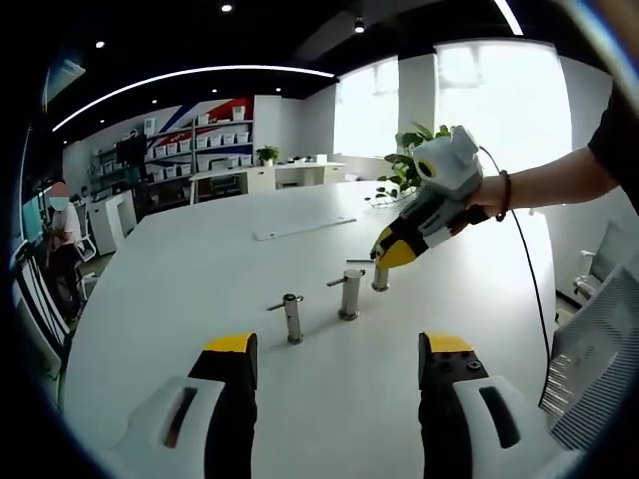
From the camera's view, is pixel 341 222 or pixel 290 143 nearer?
pixel 341 222

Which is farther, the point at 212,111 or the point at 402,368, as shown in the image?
the point at 212,111

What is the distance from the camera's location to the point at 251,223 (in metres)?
0.583

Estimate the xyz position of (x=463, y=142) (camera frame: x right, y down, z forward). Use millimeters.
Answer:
(138, -108, 177)

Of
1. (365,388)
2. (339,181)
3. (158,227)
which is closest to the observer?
(365,388)

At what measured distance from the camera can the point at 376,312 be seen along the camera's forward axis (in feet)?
0.887

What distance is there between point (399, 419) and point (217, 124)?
18.378 ft

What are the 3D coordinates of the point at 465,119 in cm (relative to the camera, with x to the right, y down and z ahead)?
(160.5, -152.0, 188.9)

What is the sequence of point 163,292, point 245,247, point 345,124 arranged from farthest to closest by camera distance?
1. point 345,124
2. point 245,247
3. point 163,292

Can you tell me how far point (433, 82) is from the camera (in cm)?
195.9

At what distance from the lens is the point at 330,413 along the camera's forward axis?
0.142 metres

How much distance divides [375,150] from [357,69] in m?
1.816

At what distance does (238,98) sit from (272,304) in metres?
5.929

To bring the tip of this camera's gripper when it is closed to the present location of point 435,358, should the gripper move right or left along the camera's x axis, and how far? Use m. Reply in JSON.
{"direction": "right", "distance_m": 0.041}

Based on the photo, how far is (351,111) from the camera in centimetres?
360.5

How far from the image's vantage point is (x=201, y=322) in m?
0.228

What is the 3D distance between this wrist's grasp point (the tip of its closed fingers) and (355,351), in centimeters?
11.5

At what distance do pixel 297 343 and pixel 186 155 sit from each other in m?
5.407

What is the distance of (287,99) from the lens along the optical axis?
465.8 centimetres

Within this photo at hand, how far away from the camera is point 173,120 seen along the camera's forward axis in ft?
11.255

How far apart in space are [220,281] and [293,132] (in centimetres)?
573.0

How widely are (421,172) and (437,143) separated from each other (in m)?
0.047

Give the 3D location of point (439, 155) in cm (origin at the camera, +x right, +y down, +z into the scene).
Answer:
(11.5, -9.7, 19.7)

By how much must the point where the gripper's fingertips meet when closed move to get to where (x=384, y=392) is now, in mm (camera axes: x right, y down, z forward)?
(45, 84, 46)

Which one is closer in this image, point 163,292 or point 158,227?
point 163,292

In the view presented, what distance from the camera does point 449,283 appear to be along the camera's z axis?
32.7 cm

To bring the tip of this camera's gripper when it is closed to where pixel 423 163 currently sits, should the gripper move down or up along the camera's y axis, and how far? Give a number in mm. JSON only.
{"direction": "up", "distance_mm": 153}
